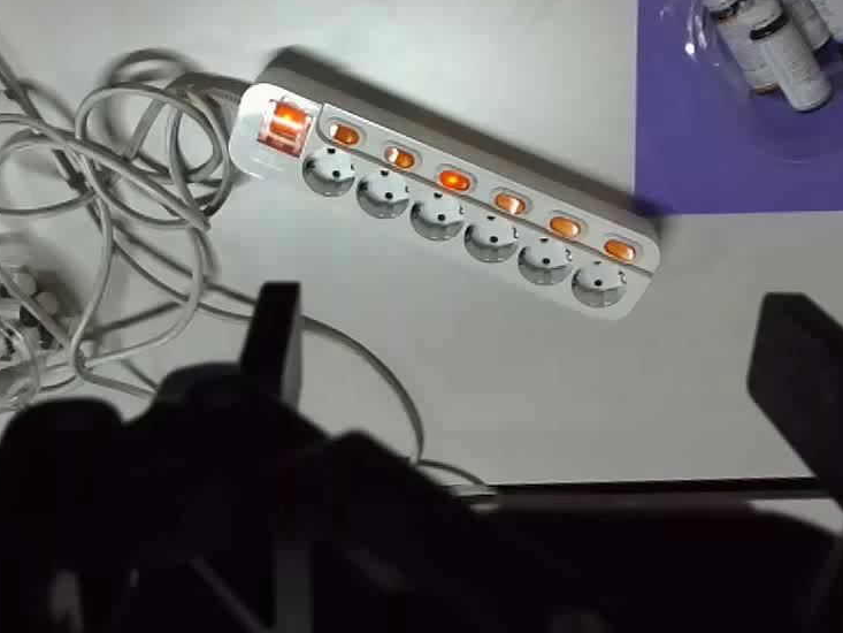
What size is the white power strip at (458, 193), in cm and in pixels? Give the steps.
True span ~ 31.3 cm
Opposite edges: (242, 102), (651, 276)
Span in pixels = sqrt((651 - 242)**2 + (276 - 102)**2) = 444 px
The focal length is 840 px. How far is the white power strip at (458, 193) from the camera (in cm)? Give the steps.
Depth = focal length * true span / span in pixels = 840 * 31.3 / 444 = 59.2 cm
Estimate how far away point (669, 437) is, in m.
0.713
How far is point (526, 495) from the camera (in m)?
0.771
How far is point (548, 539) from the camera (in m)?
0.086
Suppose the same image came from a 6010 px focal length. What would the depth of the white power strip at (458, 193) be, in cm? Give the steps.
Depth = focal length * true span / span in pixels = 6010 * 31.3 / 444 = 423.7 cm
